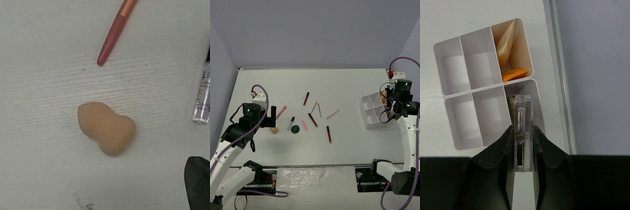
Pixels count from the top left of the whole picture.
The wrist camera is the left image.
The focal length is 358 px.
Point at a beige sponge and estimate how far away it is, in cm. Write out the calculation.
Location: (107, 128)
Edge pixels: (85, 103), (128, 147)
Size in the image = √((128 − 85)² + (147 − 103)²) = 62 px
Physical size ≈ 5.4 cm
Distance = focal length × physical size ÷ size in the image = 358 × 5.4 ÷ 62 = 31.2 cm
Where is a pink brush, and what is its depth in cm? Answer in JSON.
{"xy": [126, 10], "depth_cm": 33.6}
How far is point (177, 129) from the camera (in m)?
0.333
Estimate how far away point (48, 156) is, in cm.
34.1
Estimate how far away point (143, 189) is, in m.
0.332
